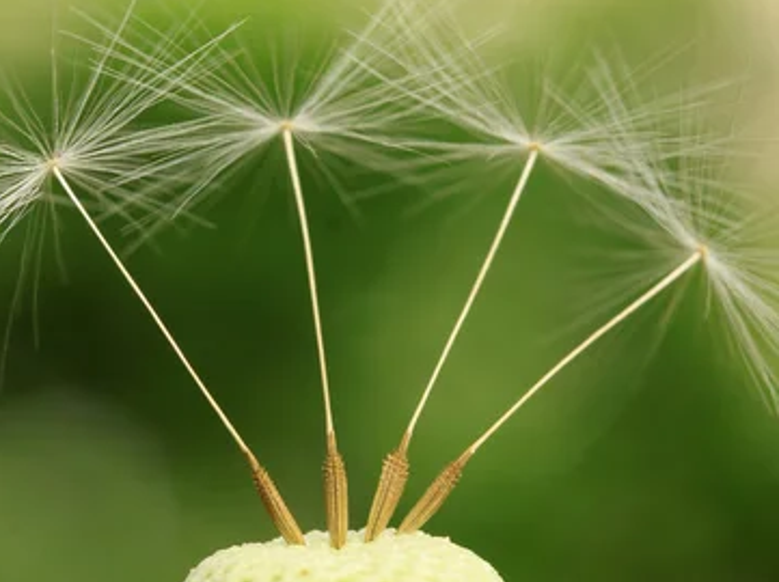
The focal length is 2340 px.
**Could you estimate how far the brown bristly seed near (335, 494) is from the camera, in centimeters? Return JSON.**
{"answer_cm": 7.1}

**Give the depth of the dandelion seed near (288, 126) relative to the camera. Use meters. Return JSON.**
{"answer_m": 0.080}

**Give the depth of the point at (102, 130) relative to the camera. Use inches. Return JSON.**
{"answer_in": 3.2}

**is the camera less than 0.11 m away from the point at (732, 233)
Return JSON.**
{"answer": true}

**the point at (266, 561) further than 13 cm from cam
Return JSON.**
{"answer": false}

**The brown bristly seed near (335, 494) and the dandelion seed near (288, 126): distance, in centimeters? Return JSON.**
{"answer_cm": 1.5}

